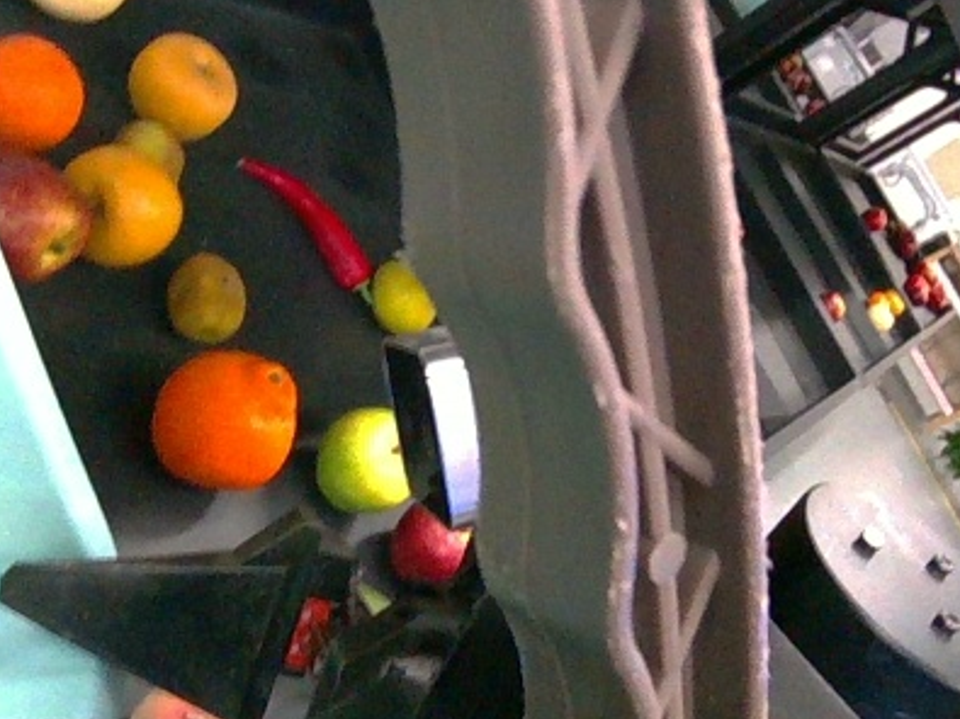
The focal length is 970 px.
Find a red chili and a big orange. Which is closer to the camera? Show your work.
Red chili: pixel (334, 239), depth ≈ 86.9 cm
Big orange: pixel (227, 409), depth ≈ 61.2 cm
Comparison: 61.2 < 86.9
Closer: big orange
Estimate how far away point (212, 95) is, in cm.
75.6
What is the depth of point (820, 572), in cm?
19.5
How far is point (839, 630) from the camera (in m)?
0.192
